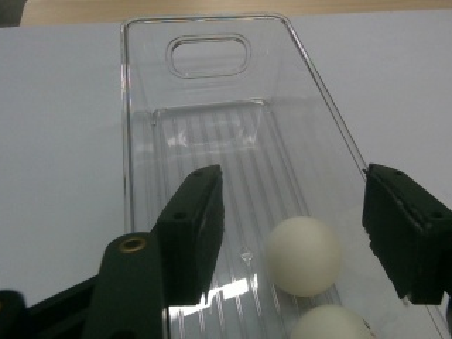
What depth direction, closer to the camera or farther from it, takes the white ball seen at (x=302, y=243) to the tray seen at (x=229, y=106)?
farther

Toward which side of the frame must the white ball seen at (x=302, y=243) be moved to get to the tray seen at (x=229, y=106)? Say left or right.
left

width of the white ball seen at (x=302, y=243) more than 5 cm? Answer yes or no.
no

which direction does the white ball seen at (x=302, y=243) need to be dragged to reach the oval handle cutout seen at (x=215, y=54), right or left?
left

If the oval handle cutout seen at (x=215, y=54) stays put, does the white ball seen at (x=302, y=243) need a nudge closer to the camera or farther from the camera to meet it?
farther

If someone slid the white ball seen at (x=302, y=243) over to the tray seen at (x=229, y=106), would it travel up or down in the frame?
up

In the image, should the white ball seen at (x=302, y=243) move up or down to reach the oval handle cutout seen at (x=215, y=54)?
up

